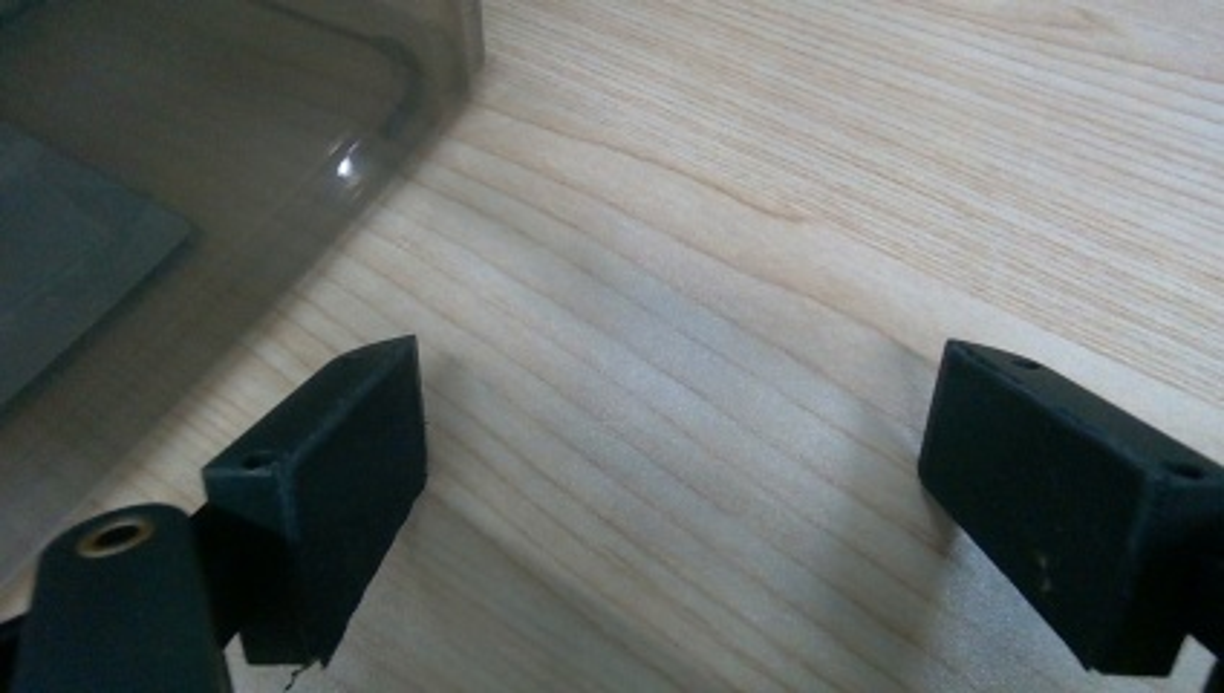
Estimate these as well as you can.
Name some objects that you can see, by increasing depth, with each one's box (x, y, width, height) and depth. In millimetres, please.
- dark gray flat object: [0, 124, 191, 283]; 122 mm
- clear plastic container: [0, 0, 482, 583]; 130 mm

